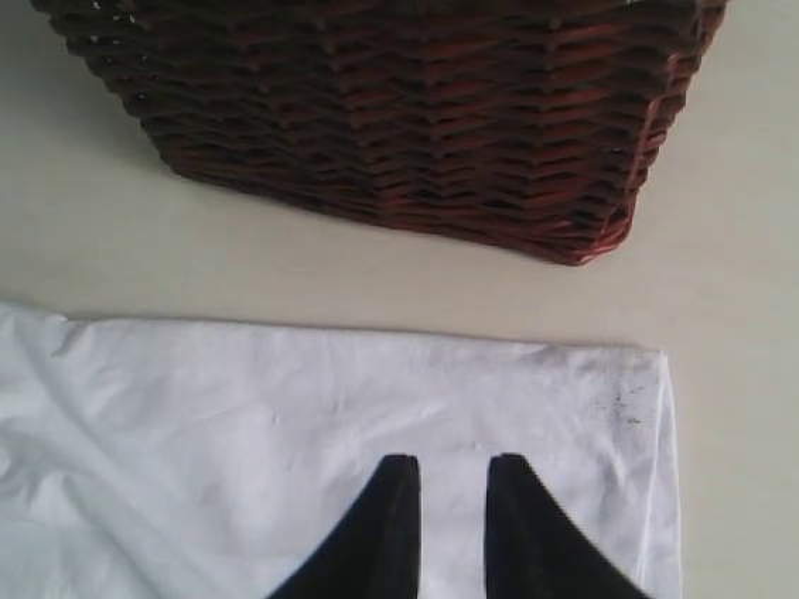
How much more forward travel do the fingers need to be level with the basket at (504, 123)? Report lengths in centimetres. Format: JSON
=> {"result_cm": 18.8}
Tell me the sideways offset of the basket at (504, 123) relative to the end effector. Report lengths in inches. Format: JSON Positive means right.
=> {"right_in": 0.9}
